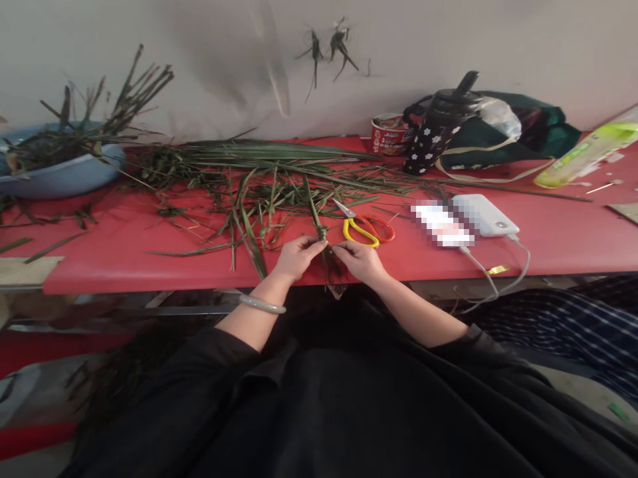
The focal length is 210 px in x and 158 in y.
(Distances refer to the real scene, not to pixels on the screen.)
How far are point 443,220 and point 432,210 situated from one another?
0.121 ft

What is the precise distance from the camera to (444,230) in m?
0.47

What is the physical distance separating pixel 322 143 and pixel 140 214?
23.48 inches

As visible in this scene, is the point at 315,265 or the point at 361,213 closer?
the point at 315,265

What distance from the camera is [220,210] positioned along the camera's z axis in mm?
492

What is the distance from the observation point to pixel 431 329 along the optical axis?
281 millimetres

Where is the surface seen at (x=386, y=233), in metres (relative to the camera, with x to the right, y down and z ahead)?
(0.142, -0.015, 0.439)

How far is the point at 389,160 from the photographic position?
2.102 feet

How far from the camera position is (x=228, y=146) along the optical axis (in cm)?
62.9

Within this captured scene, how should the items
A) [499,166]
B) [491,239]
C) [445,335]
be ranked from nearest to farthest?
[445,335] → [491,239] → [499,166]

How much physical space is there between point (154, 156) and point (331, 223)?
0.54m

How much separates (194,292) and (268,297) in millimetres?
962

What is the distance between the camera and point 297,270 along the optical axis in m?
0.33

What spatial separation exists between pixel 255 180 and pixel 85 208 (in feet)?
1.40

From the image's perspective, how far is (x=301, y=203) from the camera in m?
0.50

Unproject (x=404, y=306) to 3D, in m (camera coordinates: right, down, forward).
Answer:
(0.123, 0.129, 0.304)

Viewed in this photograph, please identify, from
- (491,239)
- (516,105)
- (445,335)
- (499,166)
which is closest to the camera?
(445,335)

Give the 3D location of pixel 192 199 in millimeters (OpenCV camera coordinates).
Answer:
(-322, -133, 527)

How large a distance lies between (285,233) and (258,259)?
93 millimetres

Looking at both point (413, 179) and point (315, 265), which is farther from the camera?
point (413, 179)

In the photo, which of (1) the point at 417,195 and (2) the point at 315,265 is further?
(1) the point at 417,195

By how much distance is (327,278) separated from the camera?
1.224 ft

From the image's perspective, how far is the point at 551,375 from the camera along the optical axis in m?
0.78
